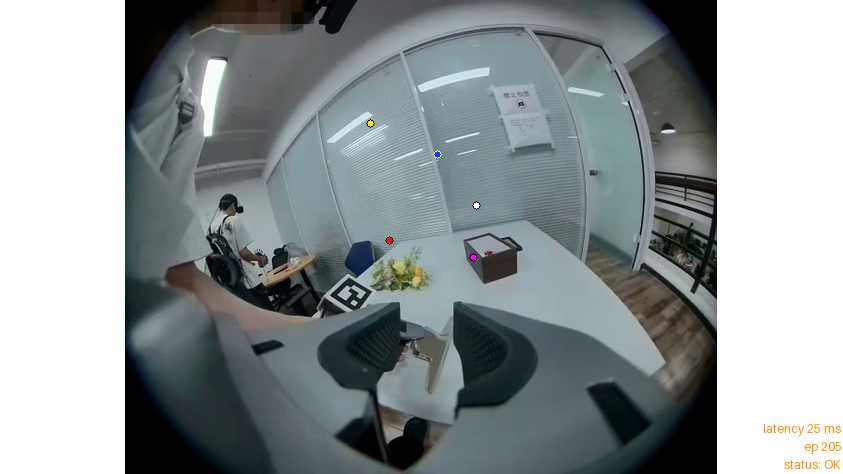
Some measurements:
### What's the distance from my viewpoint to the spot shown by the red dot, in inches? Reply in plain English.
Depth: 51.2 inches.

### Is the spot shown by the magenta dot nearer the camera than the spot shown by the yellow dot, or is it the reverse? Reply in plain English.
It looks like the spot shown by the magenta dot is nearer.

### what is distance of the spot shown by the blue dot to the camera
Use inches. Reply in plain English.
The camera is 36.5 inches from the spot shown by the blue dot.

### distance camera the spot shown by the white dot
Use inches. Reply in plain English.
It's 37.8 inches away.

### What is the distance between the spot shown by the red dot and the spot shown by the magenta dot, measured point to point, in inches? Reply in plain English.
About 37.3 inches apart.

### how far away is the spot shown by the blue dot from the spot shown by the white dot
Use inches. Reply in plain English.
Around 18.5 inches, point to point.

